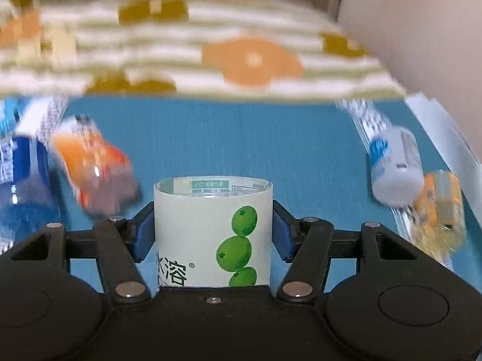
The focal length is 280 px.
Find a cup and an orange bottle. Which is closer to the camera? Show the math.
Cup: pixel (213, 231), depth ≈ 11.0 cm
Orange bottle: pixel (95, 165), depth ≈ 21.1 cm
Compare the depths: 11.0 < 21.1
Answer: cup
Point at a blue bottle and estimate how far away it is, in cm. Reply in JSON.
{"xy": [22, 184], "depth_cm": 19.1}
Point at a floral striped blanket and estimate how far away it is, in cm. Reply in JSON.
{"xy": [152, 47], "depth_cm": 79.7}
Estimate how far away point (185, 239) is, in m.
0.112
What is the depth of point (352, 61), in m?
0.817
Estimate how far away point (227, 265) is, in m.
0.110
